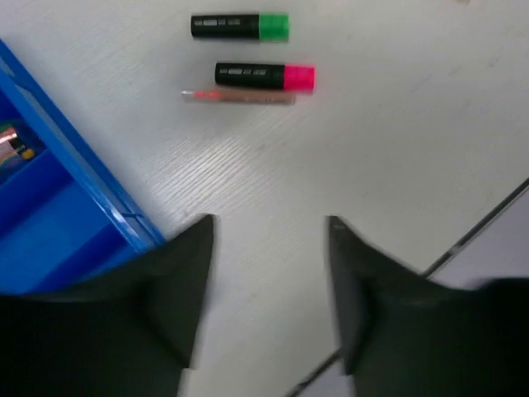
Measure how far the pink-capped highlighter near (265, 76) is from the gripper's fingertips. Answer in a sentence.

The pink-capped highlighter near (265, 76) is 25.5 centimetres away.

Please estimate how far the thin pink stick near (238, 97) lies ahead of the gripper tips along its pointing axis. Tell me briefly.

22.4 centimetres ahead.

How far must I push the gripper forward so the fingertips line up with the tray near (90, 180)? Answer in a sentence.

It's 9.9 centimetres.

How far across, left or right, is the green-capped highlighter near (240, 25) from the jaws? Reply in plain English.

4.2 centimetres left to line up with the green-capped highlighter near (240, 25).

How much left-right adjustment before the fingers are lined up with the tray near (90, 180)? Tell me briefly.

Roughly 15.0 centimetres left.

